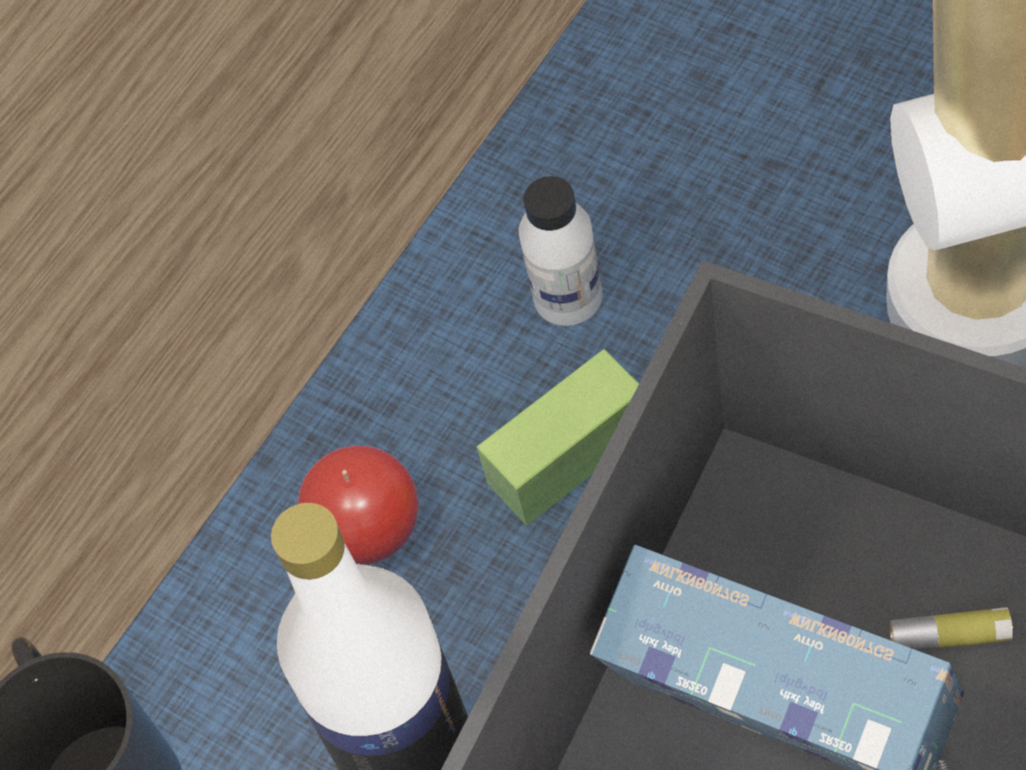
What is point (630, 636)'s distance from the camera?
44.56 inches

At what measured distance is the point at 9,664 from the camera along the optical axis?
2.288 meters

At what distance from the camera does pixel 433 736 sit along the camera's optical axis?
3.673ft

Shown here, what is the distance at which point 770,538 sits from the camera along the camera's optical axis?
1270mm

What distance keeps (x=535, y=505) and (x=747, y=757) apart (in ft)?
0.638

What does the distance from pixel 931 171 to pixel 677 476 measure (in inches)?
8.90

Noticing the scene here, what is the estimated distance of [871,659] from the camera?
3.598ft

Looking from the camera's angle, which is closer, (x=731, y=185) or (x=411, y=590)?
(x=411, y=590)

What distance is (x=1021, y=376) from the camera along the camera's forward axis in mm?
1114

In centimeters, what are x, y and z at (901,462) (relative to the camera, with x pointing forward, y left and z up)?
(124.4, -22.1, -4.4)

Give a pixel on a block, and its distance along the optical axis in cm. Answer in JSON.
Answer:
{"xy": [557, 438], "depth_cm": 126.8}

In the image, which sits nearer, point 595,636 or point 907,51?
point 595,636

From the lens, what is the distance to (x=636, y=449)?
3.755 feet

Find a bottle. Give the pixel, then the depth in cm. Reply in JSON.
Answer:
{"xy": [559, 253], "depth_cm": 129.6}

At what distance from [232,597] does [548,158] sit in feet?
1.173

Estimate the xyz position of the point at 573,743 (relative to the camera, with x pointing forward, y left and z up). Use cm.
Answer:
(122.3, -3.4, -20.0)

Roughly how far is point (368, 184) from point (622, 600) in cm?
145.8

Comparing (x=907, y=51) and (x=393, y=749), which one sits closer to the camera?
(x=393, y=749)

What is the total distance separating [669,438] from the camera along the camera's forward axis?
1.199 meters
